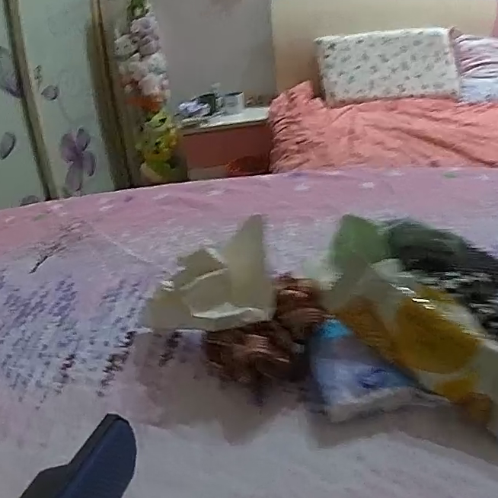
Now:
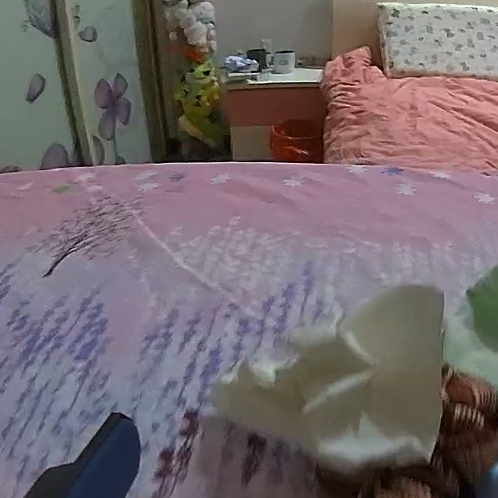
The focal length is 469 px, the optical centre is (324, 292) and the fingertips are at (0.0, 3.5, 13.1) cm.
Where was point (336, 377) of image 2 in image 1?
[202, 274]
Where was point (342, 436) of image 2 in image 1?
[208, 310]
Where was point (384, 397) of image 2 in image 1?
[238, 288]
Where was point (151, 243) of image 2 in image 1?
[108, 243]
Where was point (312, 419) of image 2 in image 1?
[186, 298]
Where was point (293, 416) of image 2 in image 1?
[182, 304]
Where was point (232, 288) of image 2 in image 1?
[164, 262]
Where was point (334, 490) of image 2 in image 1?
[212, 354]
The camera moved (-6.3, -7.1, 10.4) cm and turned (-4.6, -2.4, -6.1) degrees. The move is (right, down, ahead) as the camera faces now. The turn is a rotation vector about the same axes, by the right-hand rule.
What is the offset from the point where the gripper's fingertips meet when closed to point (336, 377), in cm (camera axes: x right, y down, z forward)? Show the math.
Match in image 1: (202, 274)
Lens distortion: small
Without the rotation = (202, 274) rotated by (4.6, 2.4, 6.1) degrees = (227, 225)
Disparity in y = 225 − 377 = -152 px
Pixels from centre = 225 − 292 = -67 px
Depth = (focal length × move down − pixels from centre × move ahead) / disparity = (469 × (-7.1) − (-67) × 10.4) / (-152) = (-3329.9 − (-696.8)) / (-152) = -2633.1 / (-152) = 17.3 cm
Right of the camera = (x − centre x) × depth / focal length = (336 − 324) × 17.3 / 469 = 0.4 cm
Down from the camera = (y − centre y) × depth / focal length = (377 − 292) × 17.3 / 469 = 3.1 cm
From the fingertips = (right, down, depth) − fingertips = (0.4, 3.1, 17.3) − (0.0, 3.5, 13.1) = (0.4, -0.4, 4.2) cm
Would the fingertips close on that exact spot? no
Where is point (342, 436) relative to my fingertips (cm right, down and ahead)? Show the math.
Match in image 1: (208, 310)
Lens distortion: small
Without the rotation = (208, 310) rotated by (4.6, 2.4, 6.1) degrees = (229, 261)
Disparity in y = 261 − 436 = -175 px
Pixels from centre = 261 − 292 = -31 px
Depth = (focal length × move down − pixels from centre × move ahead) / disparity = (469 × (-7.1) − (-31) × 10.4) / (-175) = (-3329.9 − (-322.4)) / (-175) = -3007.5 / (-175) = 17.2 cm
Right of the camera ≈ 0.7 cm
Down from the camera ≈ 5.5 cm
From the fingertips = (right, down, depth) − fingertips = (0.7, 5.5, 17.2) − (0.0, 3.5, 13.1) = (0.7, 2.0, 4.1) cm
Would the fingertips close on that exact spot? no
